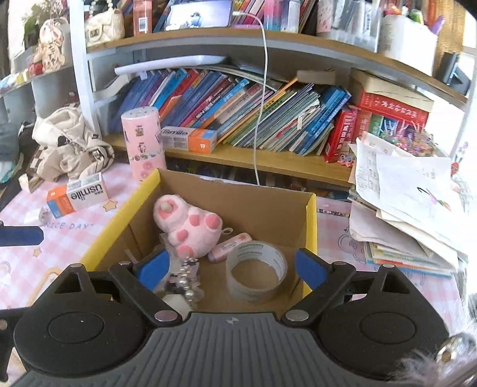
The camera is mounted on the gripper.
To centre the toothpaste carton seen at [73, 196] in the photo, should the toothpaste carton seen at [73, 196] be slid right or left, as seen from the camera?
right

Scanning the image column by column from left to right, which do you reach first, the pink cylinder seen at [141, 126] or the tape roll?
the pink cylinder

If the pink cylinder seen at [141, 126] tows the tape roll behind it, which way is the pair heading in the image, right or left?
left

Would the centre of the photo get closer to the toothpaste carton seen at [73, 196] if the toothpaste carton seen at [73, 196] were nudged slightly rightward?
yes

